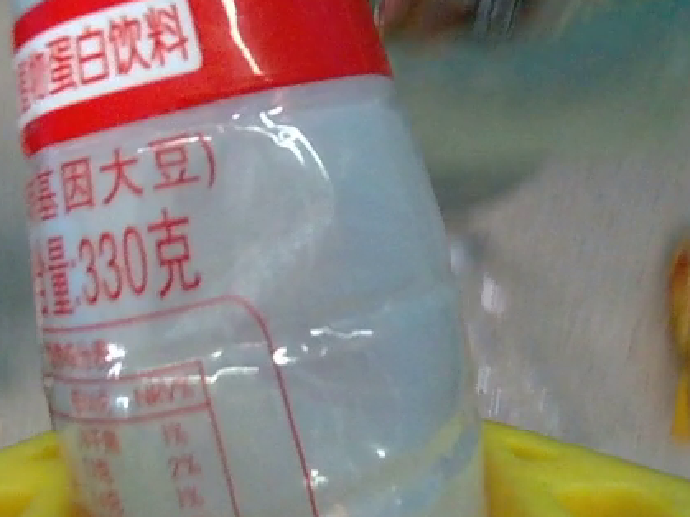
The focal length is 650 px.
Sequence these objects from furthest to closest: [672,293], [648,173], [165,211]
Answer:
[648,173]
[672,293]
[165,211]

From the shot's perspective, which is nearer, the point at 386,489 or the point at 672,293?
the point at 386,489

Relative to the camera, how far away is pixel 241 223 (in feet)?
0.206

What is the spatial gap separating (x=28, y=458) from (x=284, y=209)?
0.045 m

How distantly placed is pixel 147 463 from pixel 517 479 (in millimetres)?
40

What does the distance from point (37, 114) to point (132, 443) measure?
0.036m

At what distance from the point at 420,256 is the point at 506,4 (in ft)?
0.829

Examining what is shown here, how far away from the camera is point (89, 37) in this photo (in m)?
0.062

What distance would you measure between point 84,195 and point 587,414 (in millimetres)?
438

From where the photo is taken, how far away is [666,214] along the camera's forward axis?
1.535ft

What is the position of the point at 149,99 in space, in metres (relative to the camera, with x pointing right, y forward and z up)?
(-0.019, 0.061, 0.016)

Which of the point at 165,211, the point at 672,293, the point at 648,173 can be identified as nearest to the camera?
the point at 165,211

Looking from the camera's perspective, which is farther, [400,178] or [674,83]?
[674,83]

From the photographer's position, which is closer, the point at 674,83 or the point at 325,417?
the point at 325,417

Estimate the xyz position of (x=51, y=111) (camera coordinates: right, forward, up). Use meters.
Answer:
(-0.031, 0.064, 0.015)

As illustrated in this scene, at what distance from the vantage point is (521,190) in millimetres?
477

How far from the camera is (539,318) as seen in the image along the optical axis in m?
0.459

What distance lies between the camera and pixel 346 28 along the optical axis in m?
0.071

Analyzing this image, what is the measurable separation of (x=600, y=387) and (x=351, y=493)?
16.62 inches

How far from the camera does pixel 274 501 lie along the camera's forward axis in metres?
0.063

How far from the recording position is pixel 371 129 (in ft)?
0.232

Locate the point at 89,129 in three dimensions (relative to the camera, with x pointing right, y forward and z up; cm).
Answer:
(-2.6, 6.2, 1.3)

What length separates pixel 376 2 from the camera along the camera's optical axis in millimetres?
323
